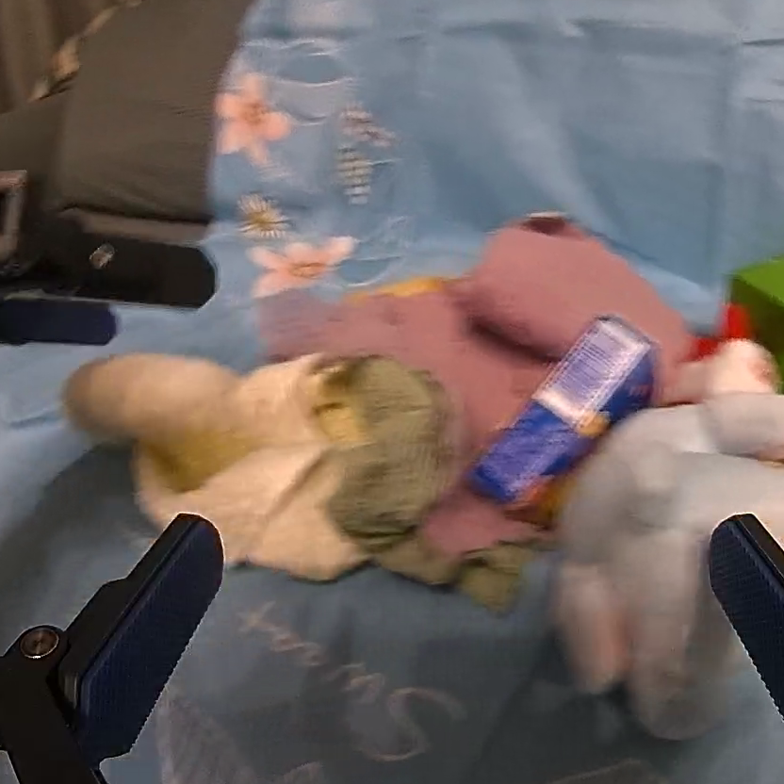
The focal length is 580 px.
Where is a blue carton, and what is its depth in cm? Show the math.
Location: (604, 379)
Endpoints: (501, 505), (643, 337)
Size in the image = sqrt((643 - 501)**2 + (505 - 337)**2) = 220 px
Real size ~ 7.4 cm
Distance from the camera = focal length * real size / size in the image = 580 * 7.4 / 220 = 19.5 cm
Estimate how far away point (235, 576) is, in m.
0.259
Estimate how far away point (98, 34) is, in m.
0.799
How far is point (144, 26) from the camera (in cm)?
71.1
